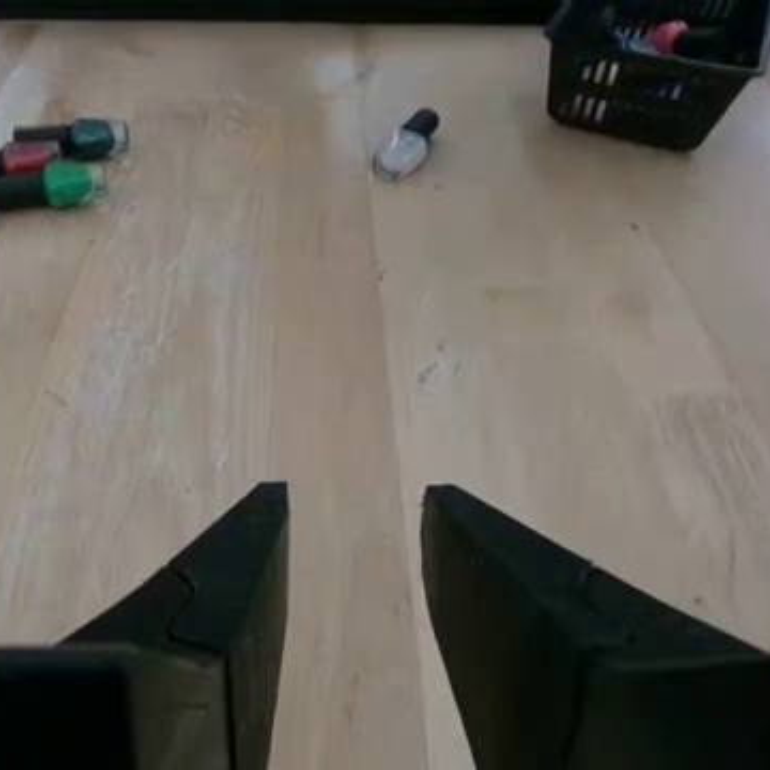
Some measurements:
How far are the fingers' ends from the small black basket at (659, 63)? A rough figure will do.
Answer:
0.36 metres
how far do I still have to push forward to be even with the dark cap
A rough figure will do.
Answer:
0.32 metres
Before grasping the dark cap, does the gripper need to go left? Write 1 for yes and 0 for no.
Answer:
0
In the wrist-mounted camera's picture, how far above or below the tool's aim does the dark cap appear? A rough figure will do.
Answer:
0.06 metres up
